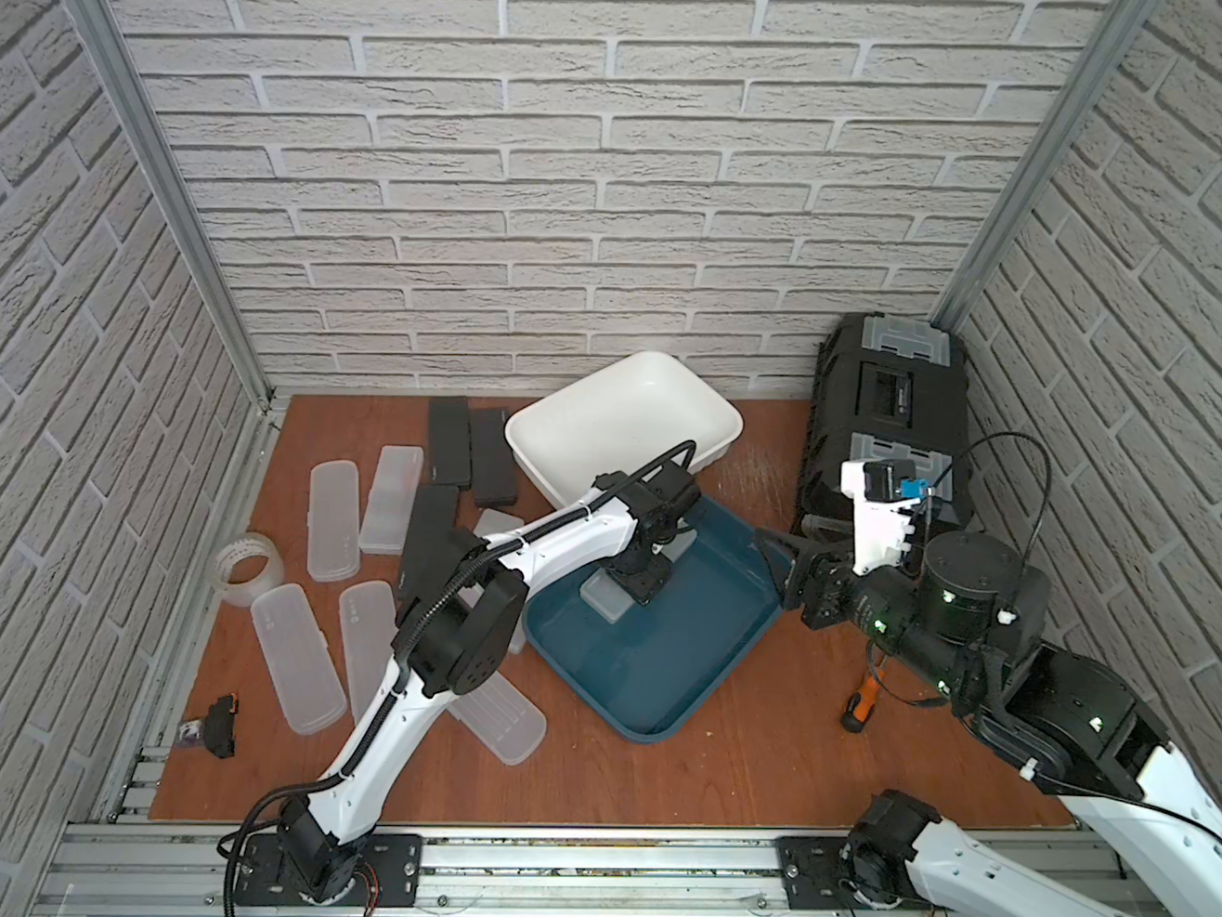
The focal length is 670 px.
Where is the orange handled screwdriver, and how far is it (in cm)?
(858, 709), 85.0 cm
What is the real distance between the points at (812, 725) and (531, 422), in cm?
60.3
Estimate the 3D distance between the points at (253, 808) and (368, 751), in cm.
19.8
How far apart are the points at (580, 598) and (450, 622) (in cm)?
39.2
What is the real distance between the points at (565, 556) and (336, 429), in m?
0.696
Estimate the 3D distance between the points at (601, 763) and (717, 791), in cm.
14.3
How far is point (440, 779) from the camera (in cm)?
82.1
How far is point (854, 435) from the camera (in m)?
0.942
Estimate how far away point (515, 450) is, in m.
1.067
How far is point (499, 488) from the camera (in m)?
1.091
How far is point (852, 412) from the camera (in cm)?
97.6
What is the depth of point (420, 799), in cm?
81.1
